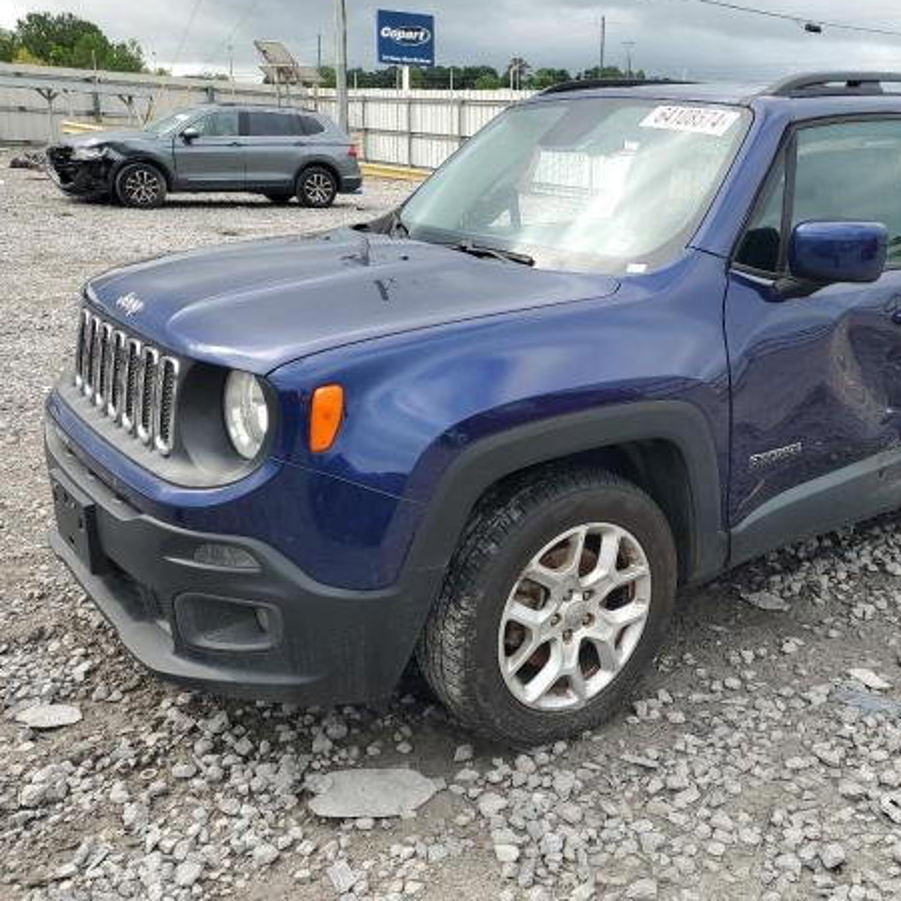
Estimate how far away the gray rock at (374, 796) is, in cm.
264.8
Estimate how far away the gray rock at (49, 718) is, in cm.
289.2
